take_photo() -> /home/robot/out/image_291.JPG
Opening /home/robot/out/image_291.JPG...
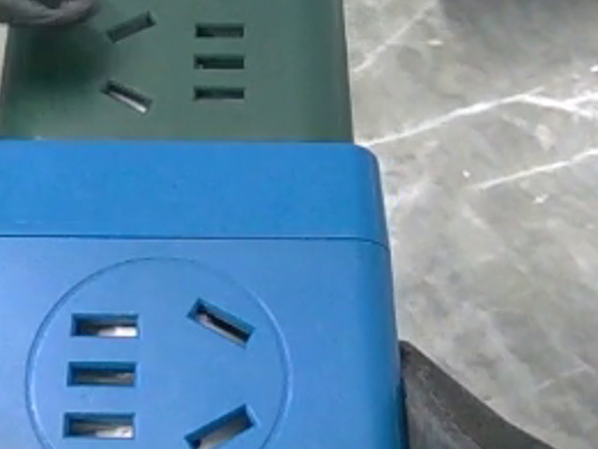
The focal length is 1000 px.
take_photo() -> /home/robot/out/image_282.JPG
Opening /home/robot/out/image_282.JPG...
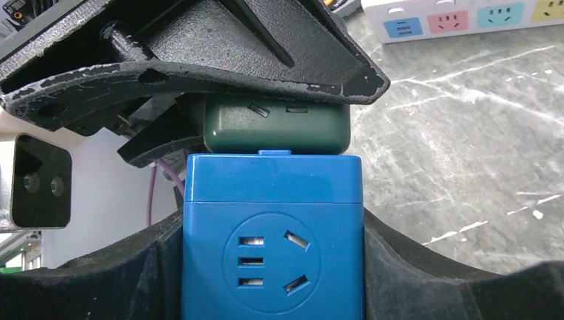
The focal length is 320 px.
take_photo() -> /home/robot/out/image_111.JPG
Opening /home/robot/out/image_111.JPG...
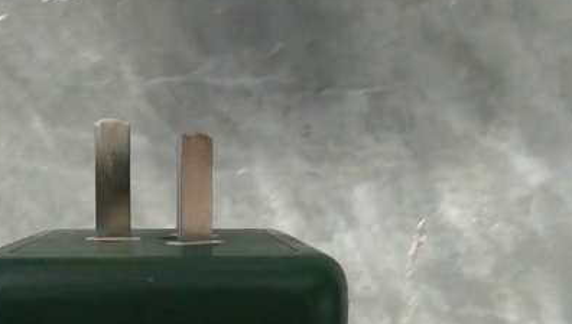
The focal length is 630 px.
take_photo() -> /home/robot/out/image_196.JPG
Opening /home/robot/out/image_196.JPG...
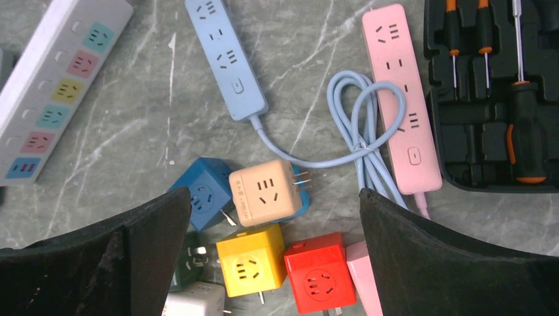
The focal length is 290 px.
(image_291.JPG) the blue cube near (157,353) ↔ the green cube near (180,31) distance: 0.06 metres
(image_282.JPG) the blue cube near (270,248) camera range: 0.10 metres
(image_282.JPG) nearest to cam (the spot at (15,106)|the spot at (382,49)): the spot at (15,106)
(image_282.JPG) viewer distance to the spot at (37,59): 0.10 metres
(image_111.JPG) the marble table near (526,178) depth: 0.18 metres
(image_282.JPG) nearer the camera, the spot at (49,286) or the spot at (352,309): the spot at (49,286)
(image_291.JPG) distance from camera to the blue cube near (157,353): 0.12 metres
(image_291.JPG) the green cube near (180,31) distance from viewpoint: 0.15 metres
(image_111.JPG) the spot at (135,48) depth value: 0.19 metres
